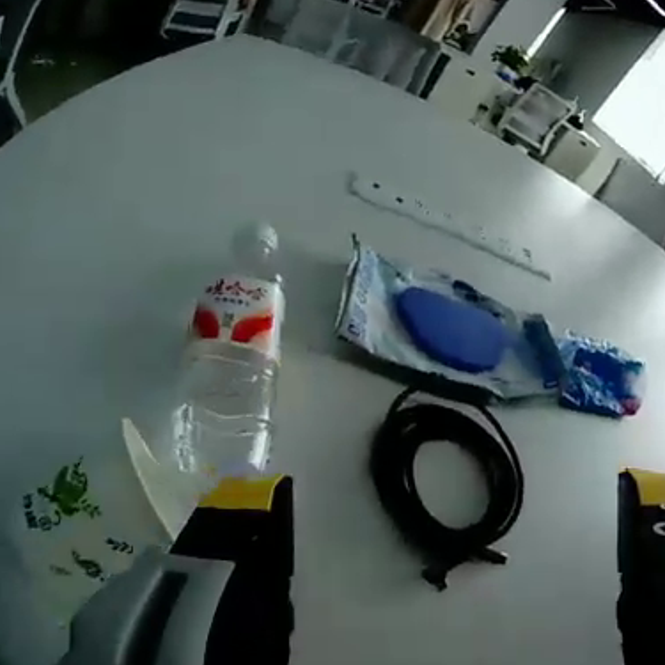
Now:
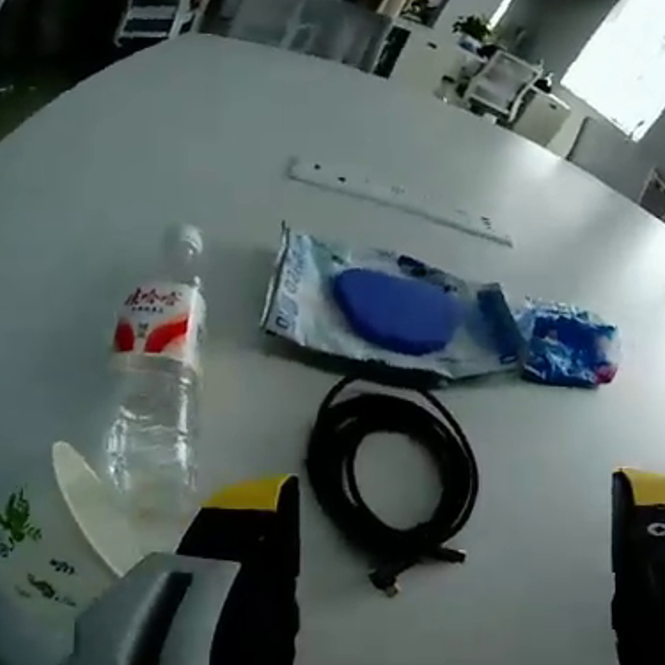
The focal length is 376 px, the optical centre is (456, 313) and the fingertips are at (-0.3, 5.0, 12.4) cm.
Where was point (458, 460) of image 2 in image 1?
[506, 471]
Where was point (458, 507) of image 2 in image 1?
[504, 513]
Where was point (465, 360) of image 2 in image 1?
[514, 382]
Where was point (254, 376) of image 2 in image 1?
[324, 378]
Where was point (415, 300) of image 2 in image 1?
[470, 322]
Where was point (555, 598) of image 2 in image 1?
[580, 606]
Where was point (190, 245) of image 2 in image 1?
[266, 244]
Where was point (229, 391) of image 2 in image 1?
[300, 389]
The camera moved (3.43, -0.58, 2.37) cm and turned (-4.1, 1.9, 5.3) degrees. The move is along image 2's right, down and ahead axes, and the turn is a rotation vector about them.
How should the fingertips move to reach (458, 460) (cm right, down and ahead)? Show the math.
Match in image 1: (506, 471)
Lens distortion: too large to triangulate
Depth by eye: about 22.6 cm
Right of the camera: about 0.1 cm
Down from the camera: about 9.3 cm
Offset = (right, down, depth) - fingertips = (0.1, 9.3, 22.6) - (-0.3, 5.0, 12.4) = (0.4, 4.3, 10.2) cm
If I closed now, would that point be between the fingertips? no
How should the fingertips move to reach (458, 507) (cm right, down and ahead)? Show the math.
Match in image 1: (504, 513)
Lens distortion: too large to triangulate
Depth by eye: about 20.1 cm
Right of the camera: about 0.1 cm
Down from the camera: about 11.4 cm
Offset = (right, down, depth) - fingertips = (0.1, 11.4, 20.1) - (-0.3, 5.0, 12.4) = (0.4, 6.4, 7.7) cm
If I closed now, would that point be between the fingertips? no
